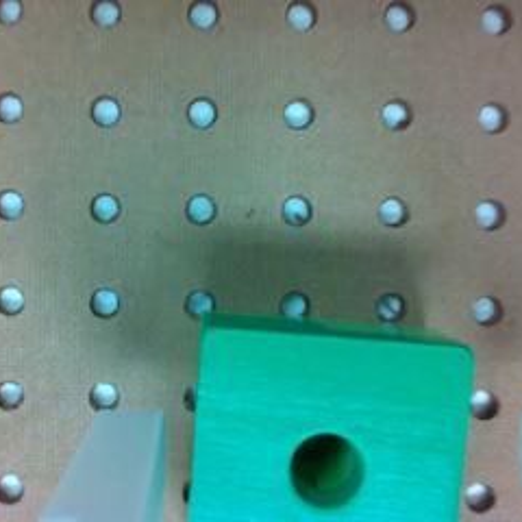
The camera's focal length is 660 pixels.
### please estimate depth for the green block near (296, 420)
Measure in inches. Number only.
5.7

